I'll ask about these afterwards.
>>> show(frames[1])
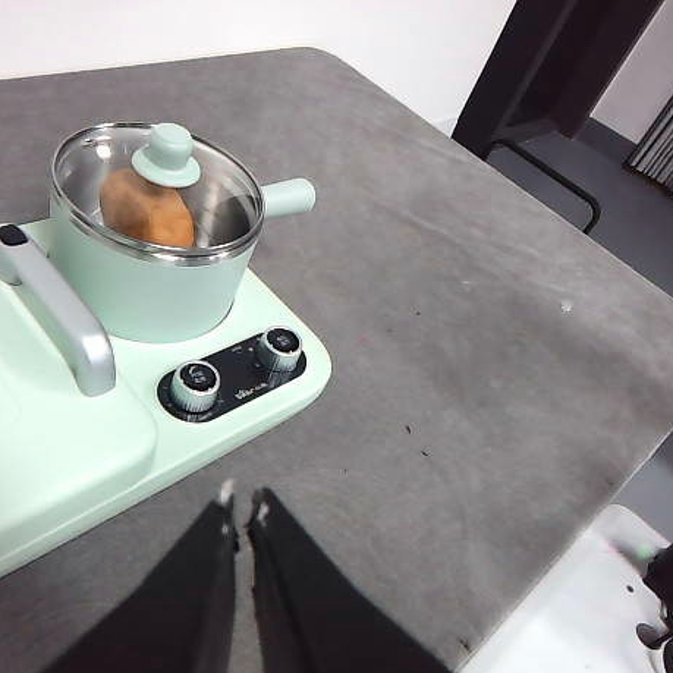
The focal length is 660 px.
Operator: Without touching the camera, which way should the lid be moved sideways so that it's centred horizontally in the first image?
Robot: right
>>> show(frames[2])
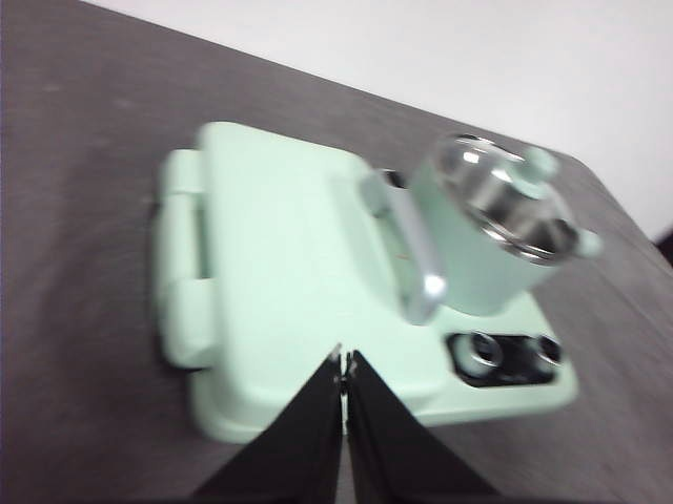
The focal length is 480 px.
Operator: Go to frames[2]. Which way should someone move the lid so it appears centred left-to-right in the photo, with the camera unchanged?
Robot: left
